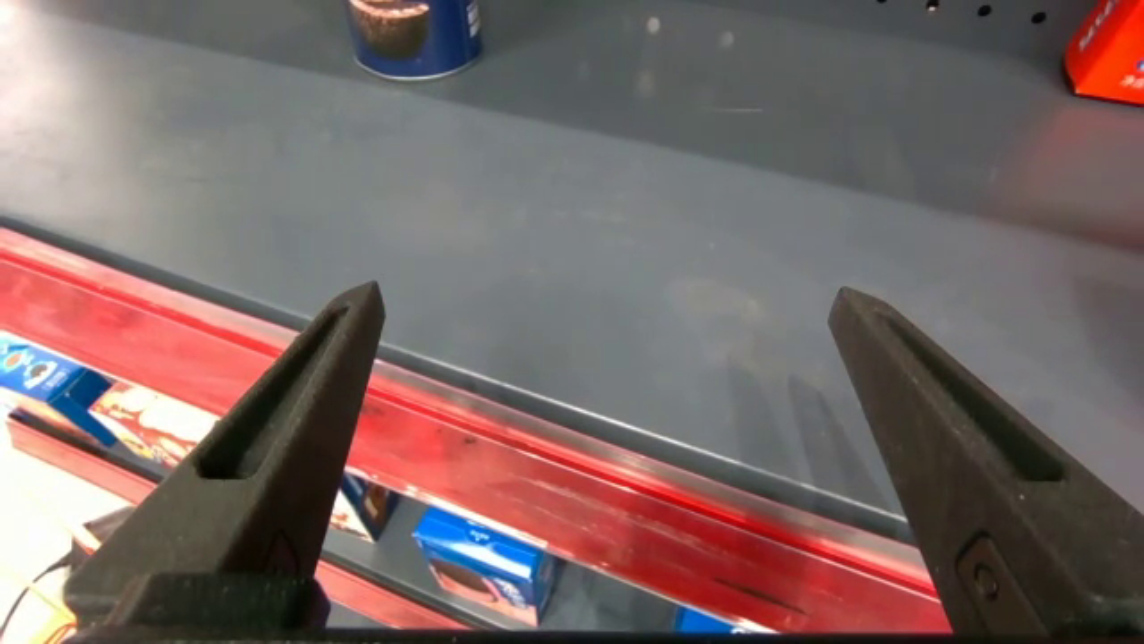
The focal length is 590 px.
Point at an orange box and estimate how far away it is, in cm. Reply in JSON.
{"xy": [1105, 47], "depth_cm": 25.7}
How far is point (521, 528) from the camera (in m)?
0.179
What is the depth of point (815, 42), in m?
0.294
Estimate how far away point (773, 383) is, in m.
0.165
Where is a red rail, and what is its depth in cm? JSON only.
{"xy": [776, 569], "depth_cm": 15.2}
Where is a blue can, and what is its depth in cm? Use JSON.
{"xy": [415, 36], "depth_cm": 25.6}
